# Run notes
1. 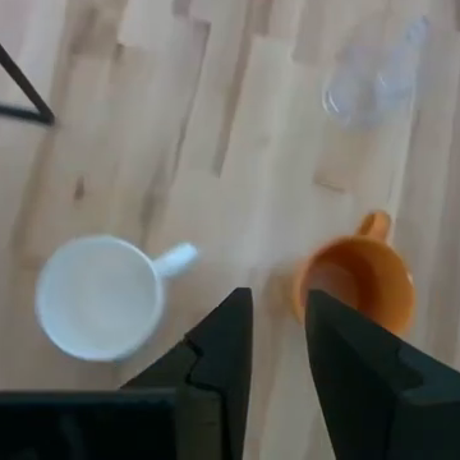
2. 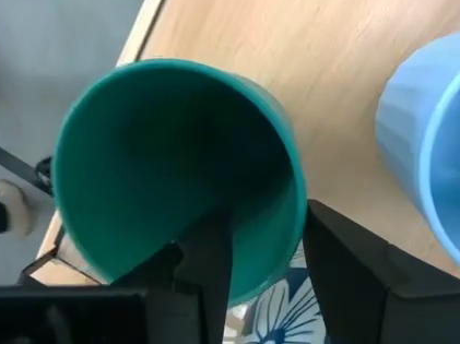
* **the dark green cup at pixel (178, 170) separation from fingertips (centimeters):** 6.5
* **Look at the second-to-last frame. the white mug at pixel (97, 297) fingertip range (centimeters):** 24.0
